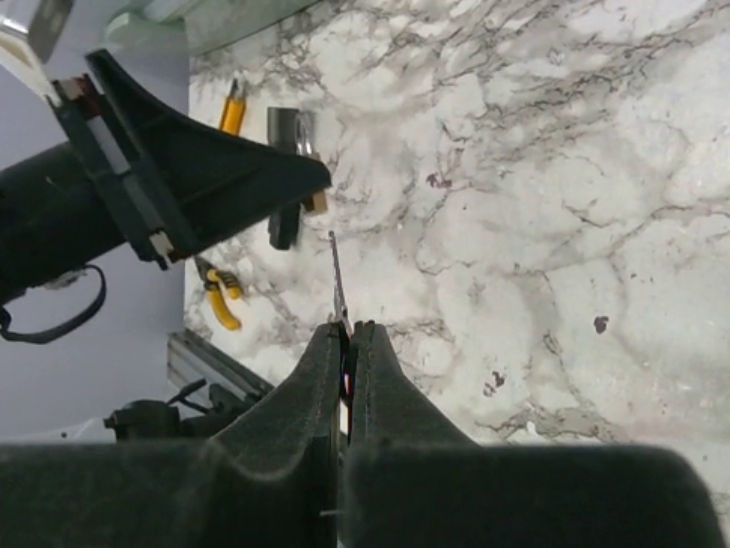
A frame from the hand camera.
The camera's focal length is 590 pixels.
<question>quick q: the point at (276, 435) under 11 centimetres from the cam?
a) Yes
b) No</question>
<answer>a</answer>
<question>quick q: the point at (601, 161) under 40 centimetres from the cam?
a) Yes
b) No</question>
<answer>a</answer>
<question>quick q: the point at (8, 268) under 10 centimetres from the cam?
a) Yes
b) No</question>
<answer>b</answer>
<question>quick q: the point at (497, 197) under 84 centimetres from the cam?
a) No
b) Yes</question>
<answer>b</answer>
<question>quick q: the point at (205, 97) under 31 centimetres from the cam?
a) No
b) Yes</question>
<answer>a</answer>
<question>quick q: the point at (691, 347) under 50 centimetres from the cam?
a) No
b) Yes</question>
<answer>b</answer>
